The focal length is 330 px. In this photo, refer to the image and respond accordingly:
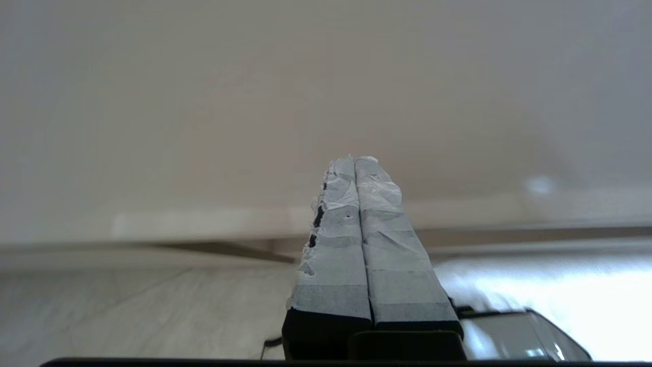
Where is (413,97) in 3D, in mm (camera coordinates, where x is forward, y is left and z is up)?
(261, -69, 72)

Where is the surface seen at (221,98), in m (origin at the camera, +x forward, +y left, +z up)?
(0.267, 0.085, 0.073)

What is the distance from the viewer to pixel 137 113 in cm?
26.7

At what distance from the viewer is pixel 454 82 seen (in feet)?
0.857

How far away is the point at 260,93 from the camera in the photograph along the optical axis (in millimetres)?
267

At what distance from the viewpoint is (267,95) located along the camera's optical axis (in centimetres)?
26.7

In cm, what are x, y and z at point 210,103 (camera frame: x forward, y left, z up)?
(26.7, 9.4, 6.8)

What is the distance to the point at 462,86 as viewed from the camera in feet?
0.855

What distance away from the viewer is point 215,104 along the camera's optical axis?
0.874ft

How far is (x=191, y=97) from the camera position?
0.880 ft

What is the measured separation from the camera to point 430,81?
262 mm

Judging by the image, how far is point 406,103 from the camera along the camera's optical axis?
260 millimetres
